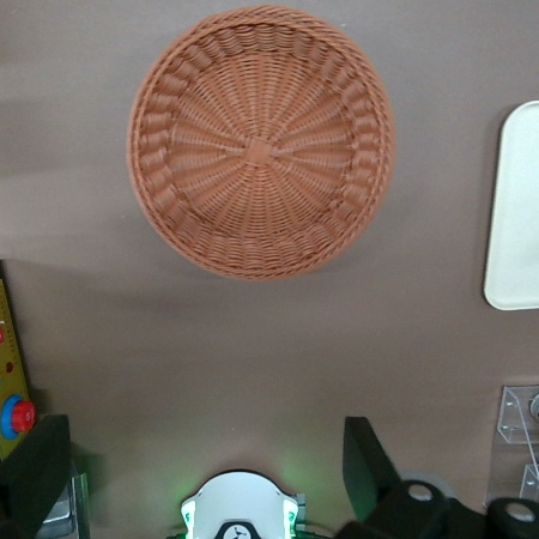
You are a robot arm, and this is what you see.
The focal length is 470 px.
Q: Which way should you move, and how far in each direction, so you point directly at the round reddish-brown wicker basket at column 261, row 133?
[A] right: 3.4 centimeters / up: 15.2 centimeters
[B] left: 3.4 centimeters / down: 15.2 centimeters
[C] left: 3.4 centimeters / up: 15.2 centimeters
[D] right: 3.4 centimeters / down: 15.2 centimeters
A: A
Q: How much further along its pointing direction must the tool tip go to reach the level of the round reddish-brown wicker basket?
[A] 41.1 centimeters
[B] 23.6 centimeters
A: A
